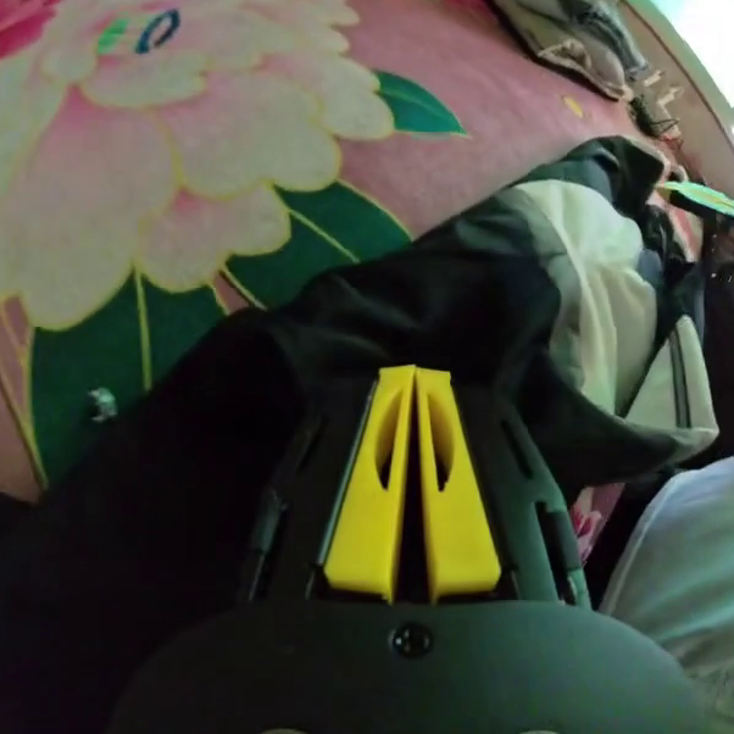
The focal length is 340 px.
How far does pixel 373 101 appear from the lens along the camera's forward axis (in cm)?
35.1

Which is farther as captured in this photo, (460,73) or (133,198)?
(460,73)

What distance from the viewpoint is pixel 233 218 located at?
267 millimetres

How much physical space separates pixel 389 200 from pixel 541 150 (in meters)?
0.369

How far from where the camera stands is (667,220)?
50.0 cm

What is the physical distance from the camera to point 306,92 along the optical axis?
1.057 feet

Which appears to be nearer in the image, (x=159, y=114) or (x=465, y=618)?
(x=465, y=618)

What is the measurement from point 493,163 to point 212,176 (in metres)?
0.354

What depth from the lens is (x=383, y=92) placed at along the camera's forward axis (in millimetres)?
362

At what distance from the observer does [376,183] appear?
323 millimetres

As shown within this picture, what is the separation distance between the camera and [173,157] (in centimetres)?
25.9

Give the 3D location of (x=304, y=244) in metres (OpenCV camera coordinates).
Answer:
(-0.055, -0.104, 0.283)

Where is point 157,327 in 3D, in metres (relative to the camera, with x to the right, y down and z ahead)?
(-0.156, -0.030, 0.232)

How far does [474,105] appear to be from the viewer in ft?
1.404

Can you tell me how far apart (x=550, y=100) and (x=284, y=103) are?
62.1cm

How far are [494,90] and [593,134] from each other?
342 millimetres

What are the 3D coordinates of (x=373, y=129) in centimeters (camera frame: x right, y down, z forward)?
(0.0, -27.0, 34.0)

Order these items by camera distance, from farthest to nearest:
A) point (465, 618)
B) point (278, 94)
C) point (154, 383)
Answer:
point (278, 94), point (154, 383), point (465, 618)

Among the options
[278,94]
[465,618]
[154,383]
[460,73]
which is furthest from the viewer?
[460,73]

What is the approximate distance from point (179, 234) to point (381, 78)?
0.343m

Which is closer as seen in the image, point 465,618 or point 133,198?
point 465,618

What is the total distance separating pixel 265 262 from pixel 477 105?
442 millimetres

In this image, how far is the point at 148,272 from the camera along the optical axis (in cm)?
23.6
